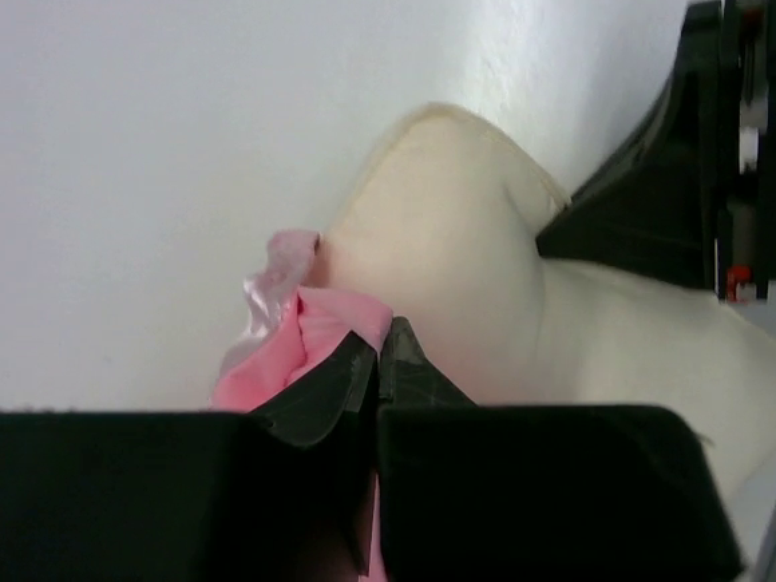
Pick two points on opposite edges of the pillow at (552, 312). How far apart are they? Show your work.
True span ≈ 28.9 cm
Opposite edges: (362, 175), (760, 463)
Span in the image = √((760 − 362)² + (463 − 175)²) = 491 px
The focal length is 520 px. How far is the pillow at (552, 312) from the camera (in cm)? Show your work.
Distance = focal length × true span ÷ span in the image = 520 × 28.9 ÷ 491 = 30.6 cm
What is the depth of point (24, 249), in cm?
43.1
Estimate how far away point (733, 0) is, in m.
0.166
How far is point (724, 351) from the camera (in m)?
0.300
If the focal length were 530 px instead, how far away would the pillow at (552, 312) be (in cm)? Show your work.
Distance = focal length × true span ÷ span in the image = 530 × 28.9 ÷ 491 = 31.2 cm
